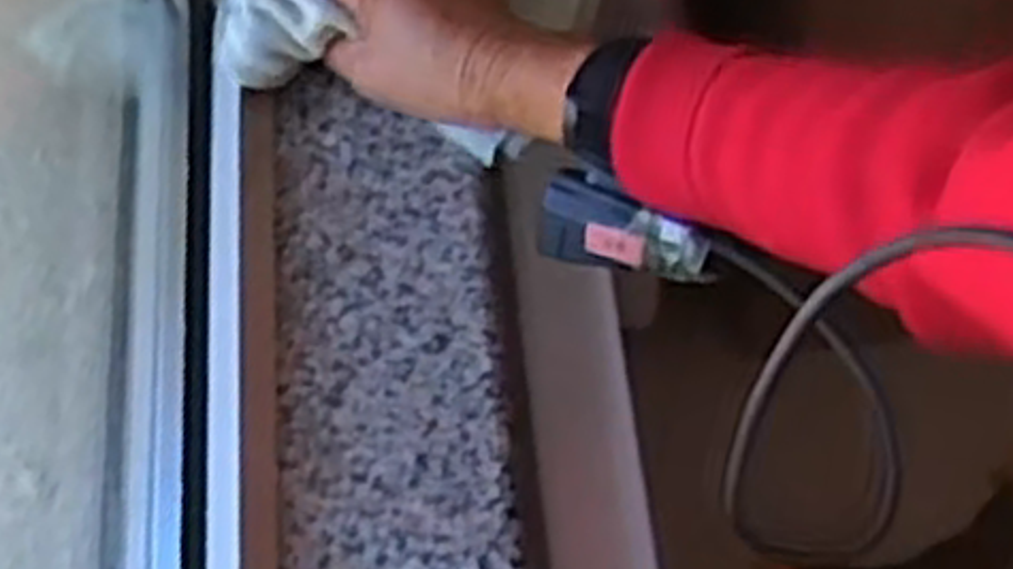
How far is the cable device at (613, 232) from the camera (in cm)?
61.6
